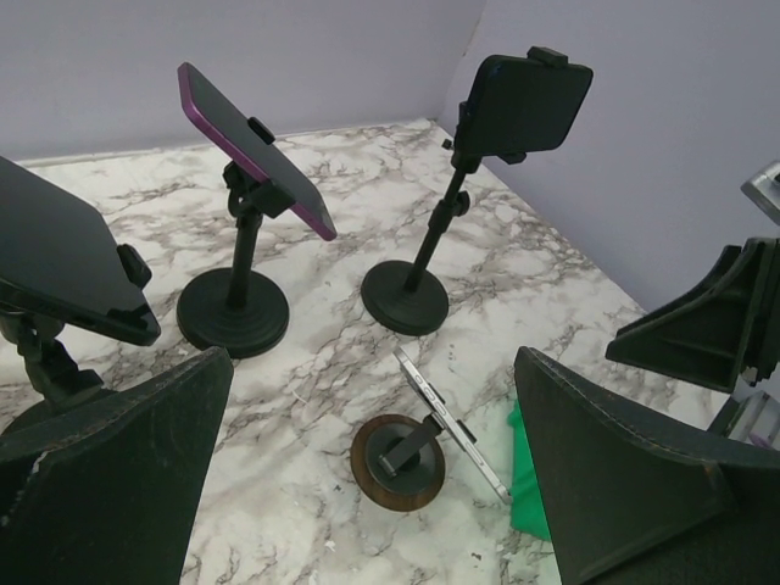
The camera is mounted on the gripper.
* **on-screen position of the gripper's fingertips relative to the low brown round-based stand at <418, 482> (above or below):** above
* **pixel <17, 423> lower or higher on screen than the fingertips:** lower
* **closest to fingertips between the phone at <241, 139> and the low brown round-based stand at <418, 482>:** the phone
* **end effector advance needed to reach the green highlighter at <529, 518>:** 4 cm
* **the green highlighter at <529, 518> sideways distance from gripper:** right by 13 cm
